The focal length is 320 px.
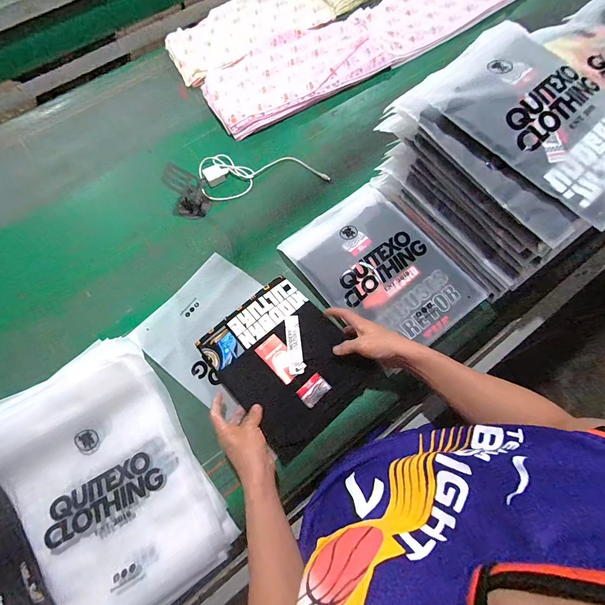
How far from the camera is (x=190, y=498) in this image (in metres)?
0.506

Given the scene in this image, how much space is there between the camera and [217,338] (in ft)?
2.032

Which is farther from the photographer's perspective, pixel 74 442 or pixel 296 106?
pixel 296 106

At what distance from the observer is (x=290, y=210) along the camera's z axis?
73.1cm

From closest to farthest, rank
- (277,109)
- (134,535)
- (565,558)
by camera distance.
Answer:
(565,558) → (134,535) → (277,109)

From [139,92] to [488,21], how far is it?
3.424 ft

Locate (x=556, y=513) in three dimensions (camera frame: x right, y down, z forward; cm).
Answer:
(16.3, 13.6, 20.3)

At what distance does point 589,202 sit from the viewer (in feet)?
1.362

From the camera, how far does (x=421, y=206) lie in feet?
2.059

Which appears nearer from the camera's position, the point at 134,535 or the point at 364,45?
the point at 134,535

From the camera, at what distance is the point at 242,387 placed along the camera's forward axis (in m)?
0.574

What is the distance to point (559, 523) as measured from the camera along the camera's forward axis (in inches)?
7.75

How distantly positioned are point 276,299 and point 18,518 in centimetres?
54.8

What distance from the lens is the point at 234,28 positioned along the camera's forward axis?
962 millimetres

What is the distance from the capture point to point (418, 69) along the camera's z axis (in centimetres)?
86.0

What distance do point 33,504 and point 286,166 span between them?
2.678 ft

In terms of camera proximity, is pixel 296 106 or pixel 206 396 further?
pixel 296 106

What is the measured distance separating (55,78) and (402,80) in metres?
1.078

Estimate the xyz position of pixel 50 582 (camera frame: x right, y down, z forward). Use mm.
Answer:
(-380, 422, 477)

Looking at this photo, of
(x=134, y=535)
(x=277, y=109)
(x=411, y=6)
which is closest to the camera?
(x=134, y=535)

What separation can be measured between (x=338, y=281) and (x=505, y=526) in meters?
0.448

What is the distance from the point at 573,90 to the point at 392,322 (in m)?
0.432

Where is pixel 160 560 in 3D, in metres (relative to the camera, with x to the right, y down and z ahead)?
(-0.217, 0.395, 0.484)
